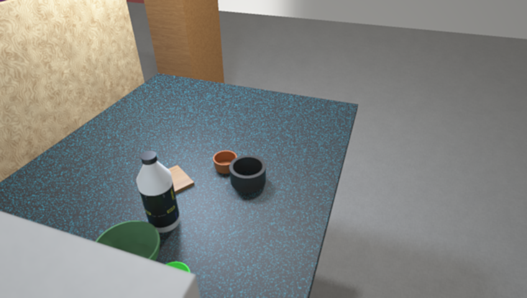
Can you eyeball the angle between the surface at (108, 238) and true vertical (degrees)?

14

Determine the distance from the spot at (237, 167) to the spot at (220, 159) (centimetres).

8

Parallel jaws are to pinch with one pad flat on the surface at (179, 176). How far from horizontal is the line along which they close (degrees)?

90

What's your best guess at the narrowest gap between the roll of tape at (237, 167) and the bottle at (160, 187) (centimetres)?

15

